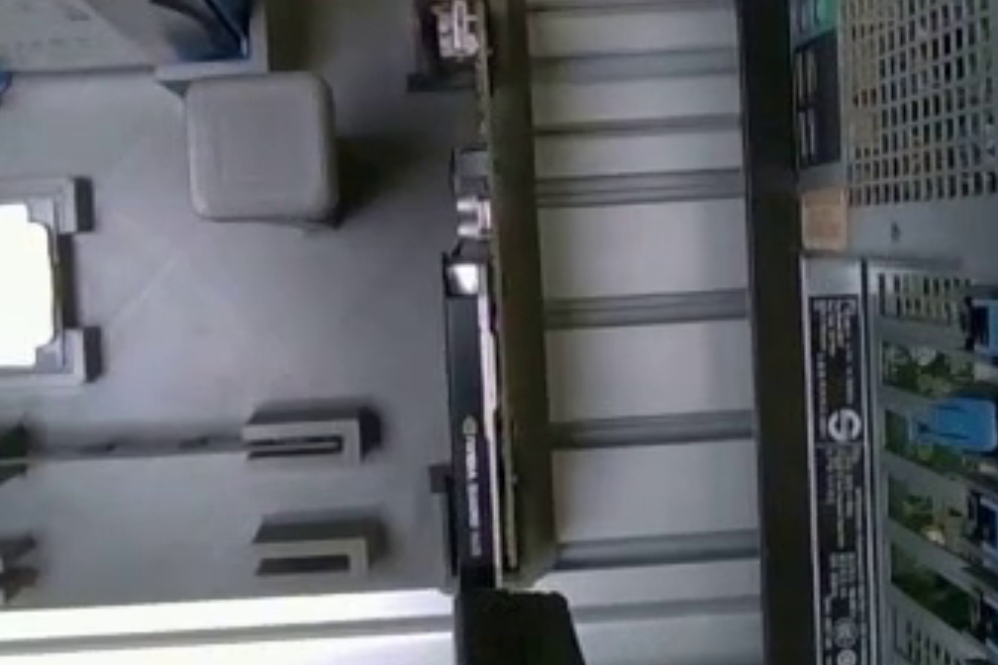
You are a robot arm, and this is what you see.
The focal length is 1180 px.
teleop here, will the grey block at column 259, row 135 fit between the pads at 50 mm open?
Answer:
yep
